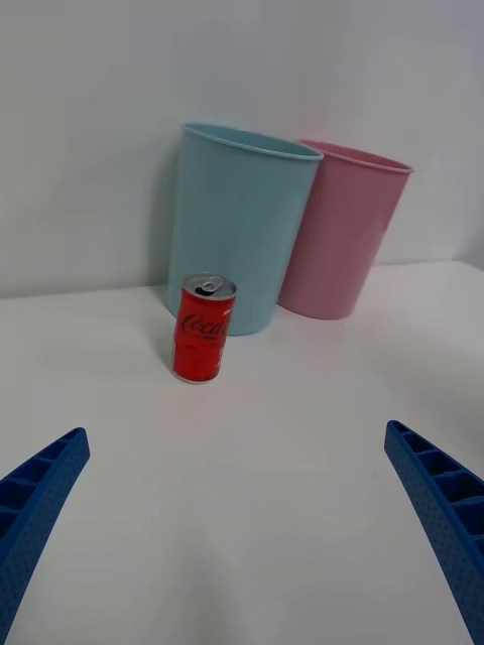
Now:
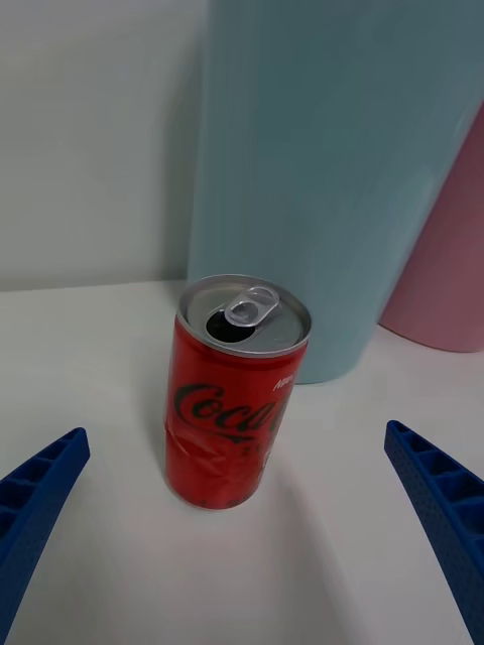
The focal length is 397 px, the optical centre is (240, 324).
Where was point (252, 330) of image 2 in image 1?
[213, 292]
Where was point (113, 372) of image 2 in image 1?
[133, 332]
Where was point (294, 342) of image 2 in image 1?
[230, 295]
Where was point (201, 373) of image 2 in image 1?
[194, 309]
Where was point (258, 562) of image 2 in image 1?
[220, 396]
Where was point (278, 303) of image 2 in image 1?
[222, 283]
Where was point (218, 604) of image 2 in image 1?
[205, 407]
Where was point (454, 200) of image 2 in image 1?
[309, 233]
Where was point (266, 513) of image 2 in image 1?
[222, 382]
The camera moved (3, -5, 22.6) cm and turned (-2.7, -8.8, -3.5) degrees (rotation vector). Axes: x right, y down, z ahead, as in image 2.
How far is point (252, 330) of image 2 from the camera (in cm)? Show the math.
Match in image 1: (213, 292)
Lens distortion: small
Corrected for the turn = (213, 292) rotated by (2.7, 8.8, 3.5) degrees = (277, 273)
Disparity in y = 273 − 330 = -57 px
Pixels from centre = 273 − 324 = -51 px
Depth = (focal length × move down − pixels from centre × move ahead) / disparity = (397 × (-5) − (-51) × 22.6) / (-57) = (-1985 − (-1152.6)) / (-57) = -832.4 / (-57) = 14.6 cm
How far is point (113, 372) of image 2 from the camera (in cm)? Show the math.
Match in image 1: (133, 332)
Lens distortion: small
Corrected for the turn = (133, 332) rotated by (2.7, 8.8, 3.5) degrees = (197, 309)
Disparity in x = 197 − 113 = 84 px
Pixels from centre = 197 − 240 = -43 px
Depth = (focal length × move right − pixels from centre × move ahead) / disparity = (397 × 3 − (-43) × 22.6) / 84 = (1191 − (-971.8)) / 84 = 2162.8 / 84 = 25.7 cm
